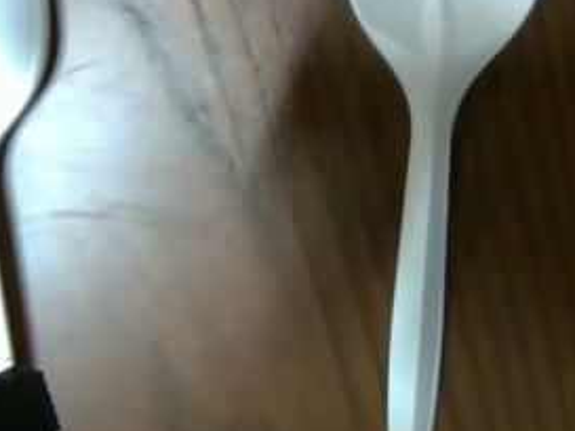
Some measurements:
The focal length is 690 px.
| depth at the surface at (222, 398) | 17 centimetres |
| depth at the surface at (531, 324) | 15 centimetres |
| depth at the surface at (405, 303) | 15 centimetres |
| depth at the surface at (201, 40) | 14 centimetres |
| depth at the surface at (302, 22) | 13 centimetres |
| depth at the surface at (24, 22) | 14 centimetres |
